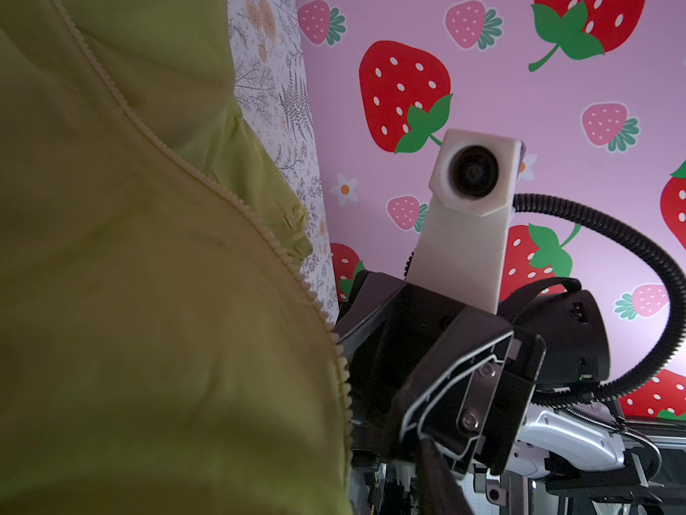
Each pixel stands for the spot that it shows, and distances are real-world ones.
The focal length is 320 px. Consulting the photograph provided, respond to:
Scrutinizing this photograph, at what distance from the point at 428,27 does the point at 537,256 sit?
44.3 cm

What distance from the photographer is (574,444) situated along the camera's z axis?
0.303 m

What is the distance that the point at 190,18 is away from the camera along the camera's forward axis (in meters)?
0.223

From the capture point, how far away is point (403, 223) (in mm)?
670

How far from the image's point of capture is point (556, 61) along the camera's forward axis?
52.2 cm

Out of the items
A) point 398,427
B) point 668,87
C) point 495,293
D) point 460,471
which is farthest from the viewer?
point 668,87

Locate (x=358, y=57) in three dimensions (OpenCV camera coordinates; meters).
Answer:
(0.034, -0.346, 0.615)

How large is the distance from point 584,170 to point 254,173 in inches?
22.17

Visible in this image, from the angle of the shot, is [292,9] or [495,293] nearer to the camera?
[495,293]

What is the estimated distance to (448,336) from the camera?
11.4 centimetres

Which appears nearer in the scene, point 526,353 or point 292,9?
point 526,353

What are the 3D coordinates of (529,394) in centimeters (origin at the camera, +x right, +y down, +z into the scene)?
(8.7, 6.0, 14.0)

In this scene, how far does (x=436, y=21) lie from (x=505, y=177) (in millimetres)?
559

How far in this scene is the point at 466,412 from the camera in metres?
0.129

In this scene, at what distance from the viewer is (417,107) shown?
1.984ft

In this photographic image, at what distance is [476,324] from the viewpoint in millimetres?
127

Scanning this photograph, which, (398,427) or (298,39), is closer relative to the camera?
(398,427)

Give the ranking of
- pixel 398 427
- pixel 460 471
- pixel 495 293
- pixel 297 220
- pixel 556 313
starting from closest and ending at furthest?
pixel 398 427 → pixel 460 471 → pixel 495 293 → pixel 556 313 → pixel 297 220

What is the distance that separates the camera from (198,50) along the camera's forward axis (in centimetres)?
22.9

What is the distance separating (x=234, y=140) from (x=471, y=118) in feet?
1.430

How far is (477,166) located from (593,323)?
0.427ft

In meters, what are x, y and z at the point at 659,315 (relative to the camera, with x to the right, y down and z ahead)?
(0.618, 0.106, 0.566)

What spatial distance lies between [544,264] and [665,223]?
0.207 metres
